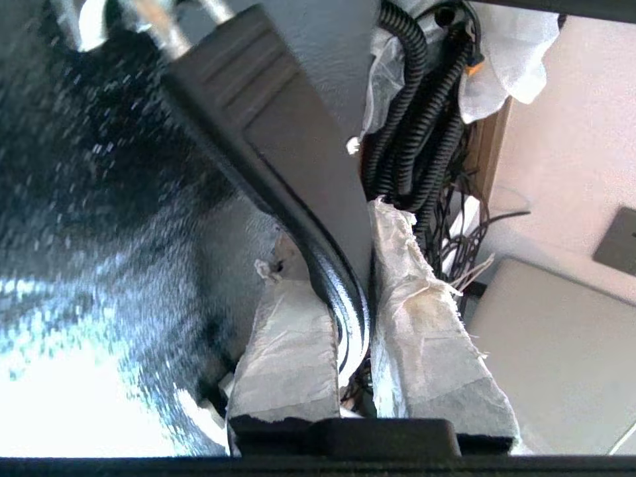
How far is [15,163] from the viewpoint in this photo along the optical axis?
0.106 metres

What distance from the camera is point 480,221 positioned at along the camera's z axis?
79.8 cm

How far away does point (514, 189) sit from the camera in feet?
2.530

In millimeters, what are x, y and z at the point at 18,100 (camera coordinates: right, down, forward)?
(-73, -34, 101)

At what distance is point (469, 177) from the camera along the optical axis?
76.0 cm

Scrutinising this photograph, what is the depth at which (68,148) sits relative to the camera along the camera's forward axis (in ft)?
0.379

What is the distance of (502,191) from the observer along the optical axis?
31.02 inches

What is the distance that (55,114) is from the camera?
0.359 ft

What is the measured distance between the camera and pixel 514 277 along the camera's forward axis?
2.649 ft

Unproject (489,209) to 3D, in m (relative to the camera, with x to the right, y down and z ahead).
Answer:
(0.330, -0.057, 0.820)

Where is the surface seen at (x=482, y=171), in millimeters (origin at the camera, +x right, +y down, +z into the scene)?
(298, -122, 774)

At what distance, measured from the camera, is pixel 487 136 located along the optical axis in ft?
2.422
